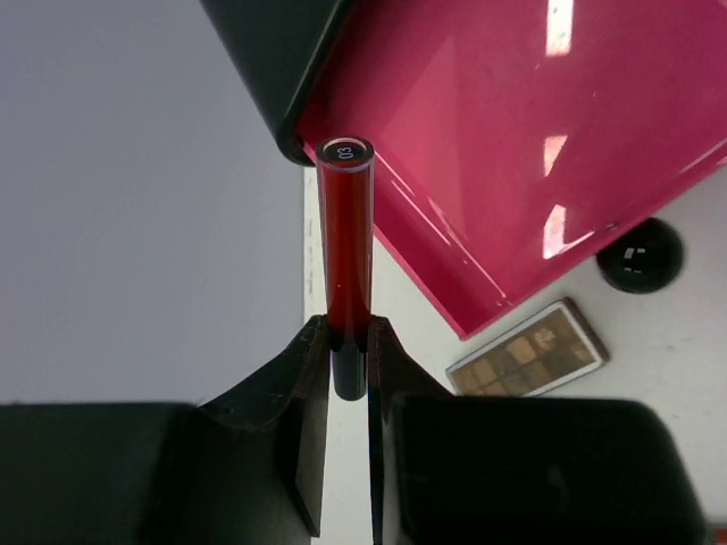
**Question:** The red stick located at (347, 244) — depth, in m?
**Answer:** Around 0.109 m.

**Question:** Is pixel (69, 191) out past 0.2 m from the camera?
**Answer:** Yep.

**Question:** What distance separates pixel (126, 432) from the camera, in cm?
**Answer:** Around 3.3 cm.

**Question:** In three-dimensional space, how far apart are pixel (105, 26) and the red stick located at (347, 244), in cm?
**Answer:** Around 39.9 cm.

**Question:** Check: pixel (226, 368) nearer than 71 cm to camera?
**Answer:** Yep.

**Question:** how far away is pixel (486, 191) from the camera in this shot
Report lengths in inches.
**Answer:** Around 8.4 in.

